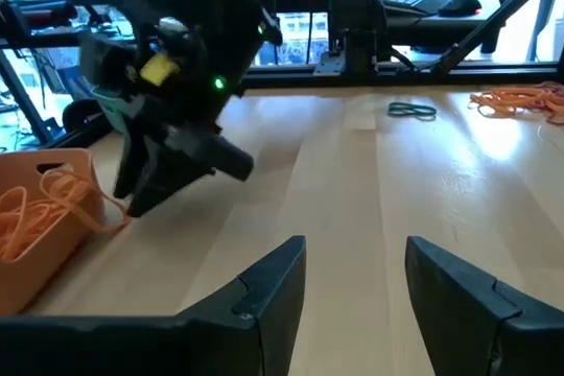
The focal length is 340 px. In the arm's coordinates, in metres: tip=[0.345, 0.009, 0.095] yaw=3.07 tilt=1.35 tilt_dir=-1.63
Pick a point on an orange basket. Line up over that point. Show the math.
Orange basket: at (22, 276)
Going straight down, the gripper lands: below the picture
Error right in the picture ≈ -0.209 m
Error up in the picture ≈ 0.069 m
Picture right, in the arm's axes = (cos(yaw), sin(yaw)) = (cos(3.07), sin(3.07)) = (-0.997, 0.072)
Picture up, in the arm's axes = (-sin(yaw), cos(yaw)) = (-0.072, -0.997)
Move = error right × picture right + error up × picture up = -0.209 × (-0.997, 0.072) + 0.069 × (-0.072, -0.997) = (0.203, -0.084) m
Goal = tip + move = (0.345, 0.009) + (0.203, -0.084) = (0.548, -0.075) m
Distance to move = √(0.203² + (-0.084)²) = 0.220 m
Lined up before the move (within 0.02 m)? 0.220 ≥ 0.02, so no
